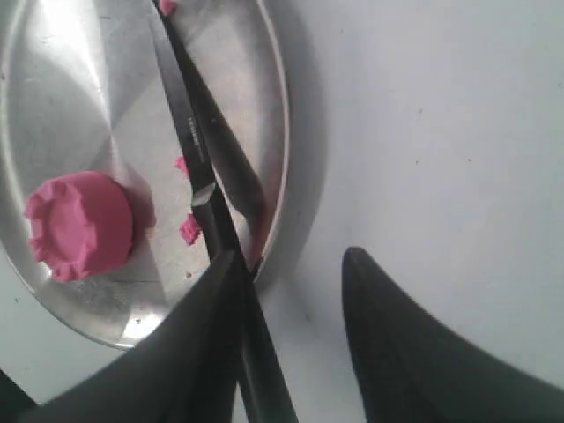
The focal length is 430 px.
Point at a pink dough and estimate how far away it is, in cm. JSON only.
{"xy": [80, 225], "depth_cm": 25.2}
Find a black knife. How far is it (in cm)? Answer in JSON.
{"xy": [189, 142], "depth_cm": 23.1}
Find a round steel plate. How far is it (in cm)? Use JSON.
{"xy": [71, 71], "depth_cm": 28.2}
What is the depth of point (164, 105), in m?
0.25
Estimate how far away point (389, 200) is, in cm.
19.6
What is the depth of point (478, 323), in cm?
18.3
